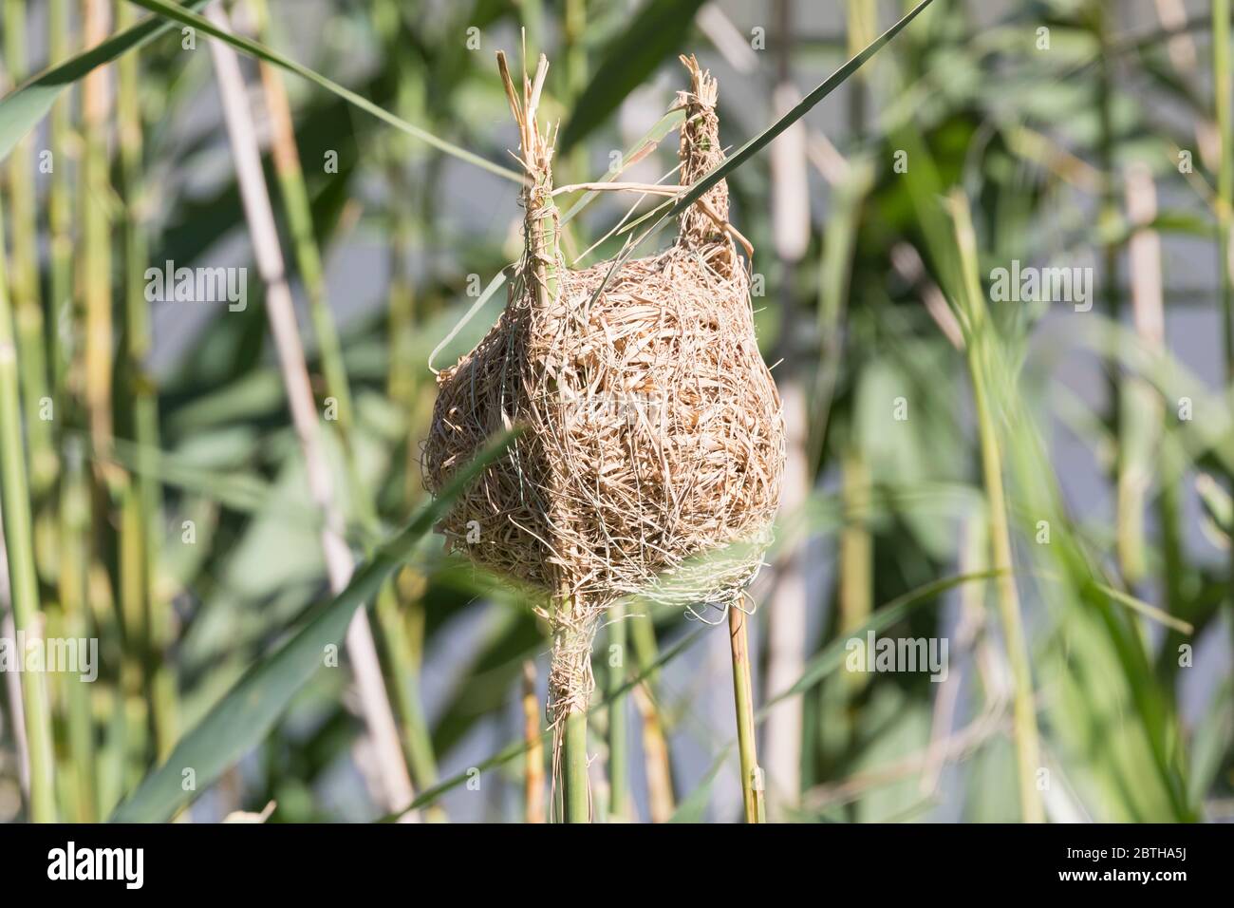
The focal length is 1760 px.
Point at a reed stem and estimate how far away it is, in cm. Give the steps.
Position in the image: (999, 517)
Edges: (959, 190), (1033, 818)
Size in pixels = sqrt((1033 - 959)^2 + (818 - 190)^2) = 632 px
True size ≈ 26.0 cm
Distance from the camera = focal length * true size / size in pixels = 1760 * 26.0 / 632 = 72.4 cm
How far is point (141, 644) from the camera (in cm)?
87.5
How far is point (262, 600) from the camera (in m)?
0.980
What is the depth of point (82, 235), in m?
0.873
